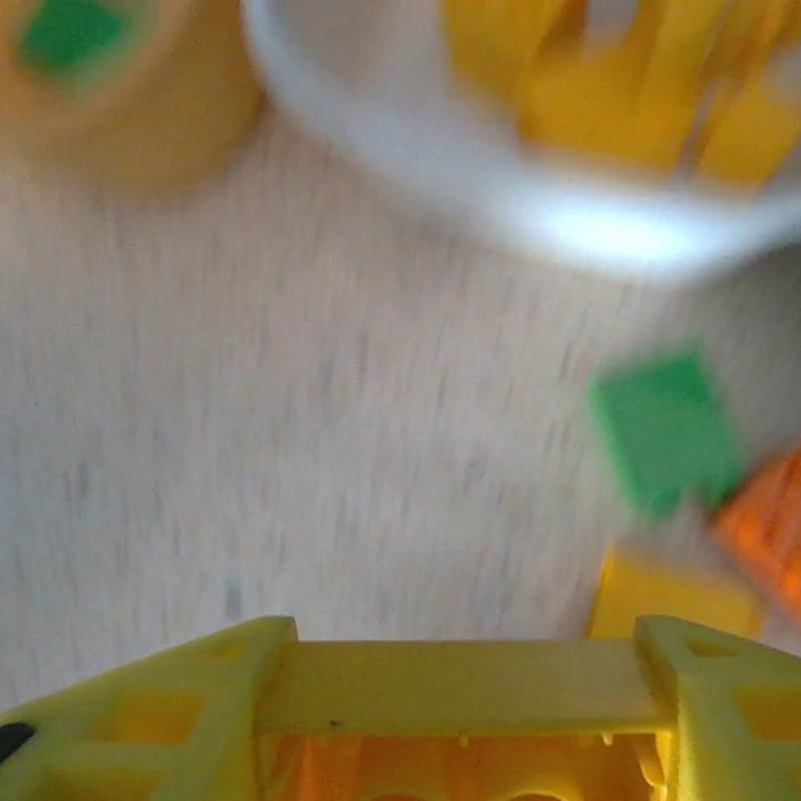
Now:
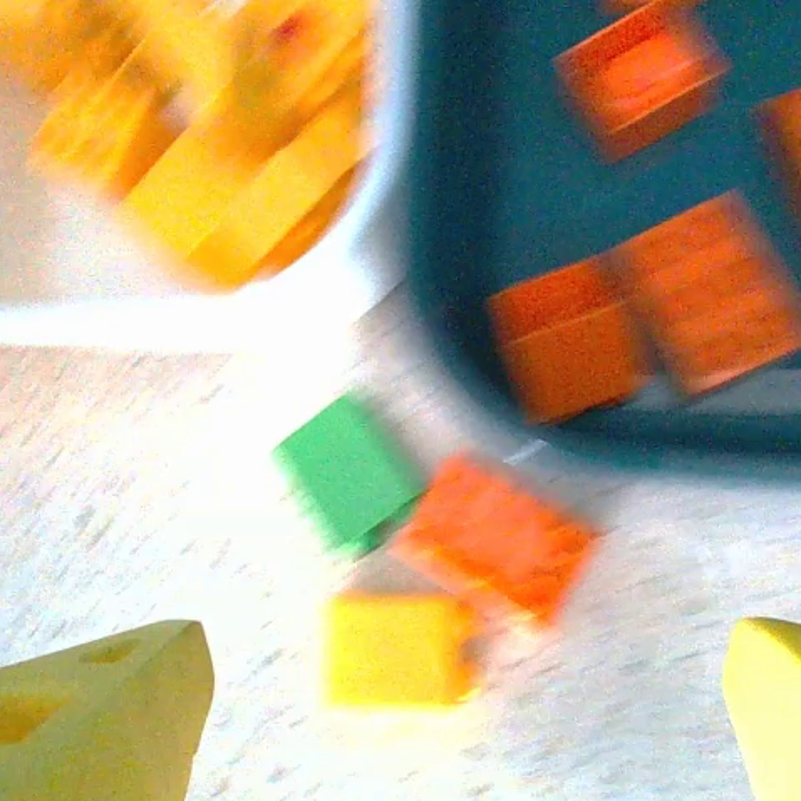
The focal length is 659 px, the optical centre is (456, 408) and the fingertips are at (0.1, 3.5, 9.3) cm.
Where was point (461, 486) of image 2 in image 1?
out of view
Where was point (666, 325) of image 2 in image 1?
out of view
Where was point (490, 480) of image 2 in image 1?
out of view
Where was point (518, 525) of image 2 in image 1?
out of view
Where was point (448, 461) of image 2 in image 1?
[783, 450]
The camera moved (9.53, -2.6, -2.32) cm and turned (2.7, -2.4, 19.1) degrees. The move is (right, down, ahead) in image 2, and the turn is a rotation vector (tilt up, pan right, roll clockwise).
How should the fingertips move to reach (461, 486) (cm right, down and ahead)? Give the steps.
In image 1: out of view, so can't triangulate
Depth by eye ≈ 18.4 cm
Right of the camera = (x - centre x) × depth / focal length = (461 - 456) × 18.4 / 659 = 0.1 cm
Down from the camera = (y - centre y) × depth / focal length = (486 - 408) × 18.4 / 659 = 2.2 cm
Offset = (right, down, depth) - fingertips = (0.1, 2.2, 18.4) - (0.1, 3.5, 9.3) = (0.0, -1.3, 9.1) cm
Between the fingers? no
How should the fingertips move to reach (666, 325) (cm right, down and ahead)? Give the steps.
In image 1: out of view, so can't triangulate
Depth by eye ≈ 17.9 cm
Right of the camera = (x - centre x) × depth / focal length = (666 - 456) × 17.9 / 659 = 5.7 cm
Down from the camera = (y - centre y) × depth / focal length = (325 - 408) × 17.9 / 659 = -2.3 cm
Offset = (right, down, depth) - fingertips = (5.7, -2.3, 17.9) - (0.1, 3.5, 9.3) = (5.6, -5.8, 8.6) cm
Between the fingers? no
